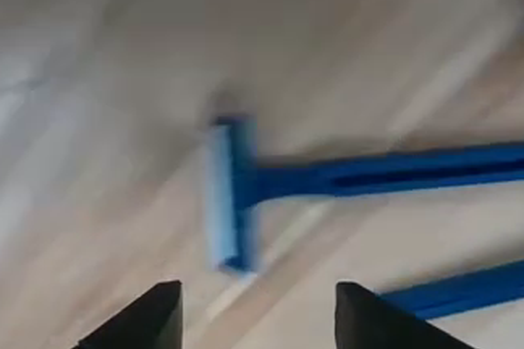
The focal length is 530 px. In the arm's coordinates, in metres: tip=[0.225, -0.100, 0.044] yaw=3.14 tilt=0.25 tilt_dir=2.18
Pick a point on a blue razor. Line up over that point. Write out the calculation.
Blue razor: at (249, 183)
Spot straight below the gripper: (227, 217)
Offset right in the picture ≈ 0.007 m
Offset up in the picture ≈ 0.008 m
Picture right, in the arm's axes = (cos(yaw), sin(yaw)) = (cos(3.14), sin(3.14)) = (-1.000, 0.002)
Picture up, in the arm's axes = (-sin(yaw), cos(yaw)) = (-0.002, -1.000)
Move = offset right × picture right + offset up × picture up = 0.007 × (-1.000, 0.002) + 0.008 × (-0.002, -1.000) = (-0.007, -0.008) m
New position = tip + move = (0.225, -0.100) + (-0.007, -0.008) = (0.218, -0.108) m
Length of the move = √((-0.007)² + (-0.008)²) = 0.011 m
Lined up to begin with (within 0.02 m)? 0.011 < 0.02, so yes
